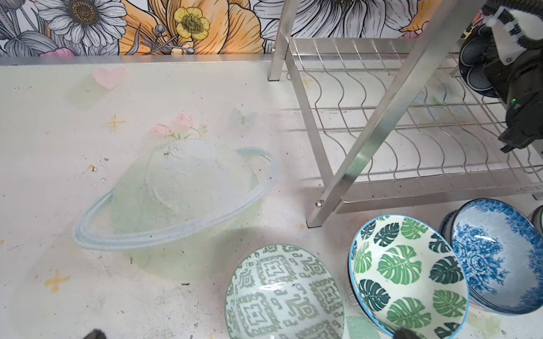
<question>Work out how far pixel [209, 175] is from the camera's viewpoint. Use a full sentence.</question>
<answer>The range from the camera to pixel [209, 175] is 405 millimetres.</answer>
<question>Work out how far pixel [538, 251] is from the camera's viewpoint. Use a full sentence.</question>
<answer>The range from the camera to pixel [538, 251] is 353 millimetres.</answer>
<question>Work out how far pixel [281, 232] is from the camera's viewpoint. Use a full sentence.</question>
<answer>The range from the camera to pixel [281, 232] is 381 millimetres.</answer>
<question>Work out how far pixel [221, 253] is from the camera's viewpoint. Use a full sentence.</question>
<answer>The range from the camera to pixel [221, 253] is 351 millimetres.</answer>
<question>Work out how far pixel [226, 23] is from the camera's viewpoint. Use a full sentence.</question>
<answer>The range from the camera to pixel [226, 23] is 523 millimetres.</answer>
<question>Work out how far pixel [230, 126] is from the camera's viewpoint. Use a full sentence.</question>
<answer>The range from the camera to pixel [230, 126] is 457 millimetres.</answer>
